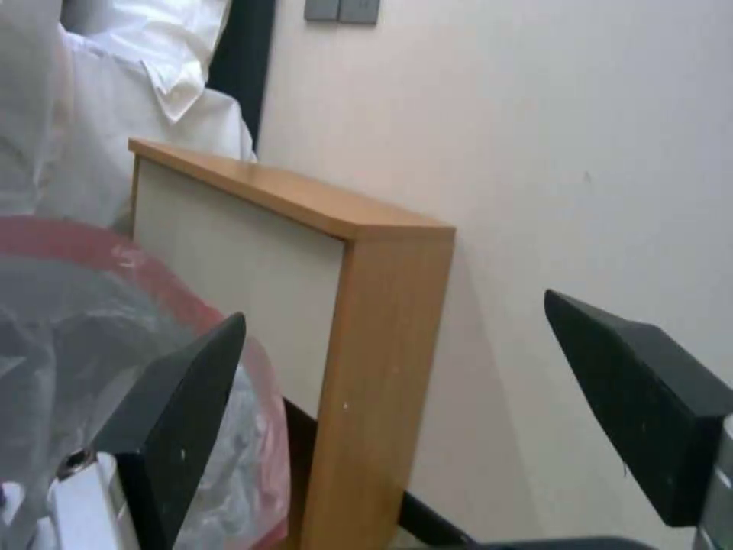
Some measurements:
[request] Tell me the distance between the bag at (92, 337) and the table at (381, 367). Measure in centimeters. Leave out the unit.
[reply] 31.1
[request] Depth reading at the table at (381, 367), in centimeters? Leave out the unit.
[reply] 48.3
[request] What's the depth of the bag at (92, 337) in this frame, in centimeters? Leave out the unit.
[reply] 27.0
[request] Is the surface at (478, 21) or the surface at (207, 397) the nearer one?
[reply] surface at (207, 397)
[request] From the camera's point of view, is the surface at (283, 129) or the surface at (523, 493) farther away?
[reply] surface at (283, 129)
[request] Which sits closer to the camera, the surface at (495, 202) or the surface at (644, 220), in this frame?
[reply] surface at (644, 220)
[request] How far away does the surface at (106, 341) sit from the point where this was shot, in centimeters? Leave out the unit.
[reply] 27.7
